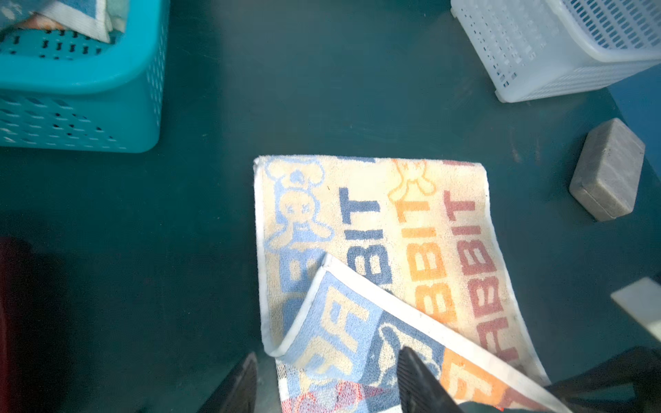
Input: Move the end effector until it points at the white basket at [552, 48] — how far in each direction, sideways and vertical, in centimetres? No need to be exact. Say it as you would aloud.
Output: right by twenty-six centimetres and up by fourteen centimetres
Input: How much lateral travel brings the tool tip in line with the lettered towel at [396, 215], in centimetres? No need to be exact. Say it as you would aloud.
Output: right by seven centimetres
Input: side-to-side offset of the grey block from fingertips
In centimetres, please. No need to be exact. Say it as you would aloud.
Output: right by thirty-six centimetres
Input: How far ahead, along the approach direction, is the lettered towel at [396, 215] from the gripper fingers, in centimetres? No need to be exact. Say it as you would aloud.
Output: fifteen centimetres
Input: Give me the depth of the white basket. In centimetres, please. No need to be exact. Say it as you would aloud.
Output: twenty-six centimetres
